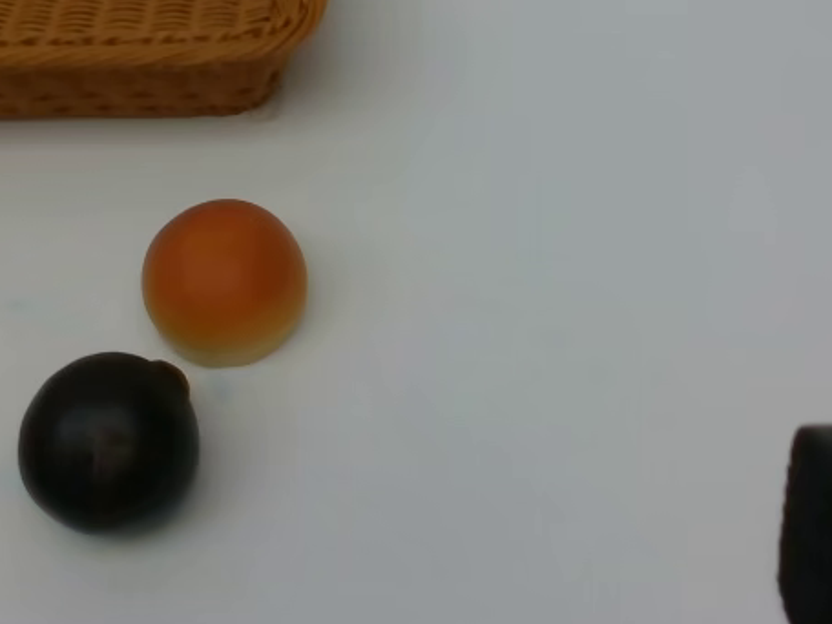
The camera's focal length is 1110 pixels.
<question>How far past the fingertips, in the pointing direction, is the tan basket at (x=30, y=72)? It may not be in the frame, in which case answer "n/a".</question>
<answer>The gripper's remaining advance to be level with the tan basket at (x=30, y=72) is 0.390 m.</answer>
